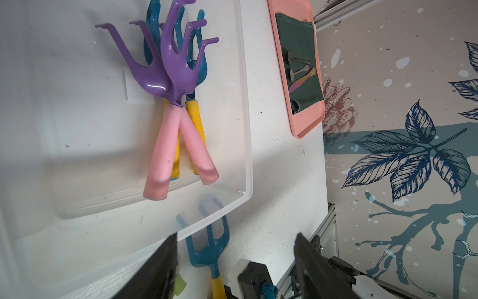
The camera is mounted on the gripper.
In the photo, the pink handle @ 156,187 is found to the left of the gripper.
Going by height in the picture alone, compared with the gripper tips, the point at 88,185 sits higher.
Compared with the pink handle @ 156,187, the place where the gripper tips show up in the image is lower.
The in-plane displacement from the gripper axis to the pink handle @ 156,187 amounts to 3.4 in to the left and 1.3 in down.
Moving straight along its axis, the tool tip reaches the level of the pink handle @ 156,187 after 3.3 in.
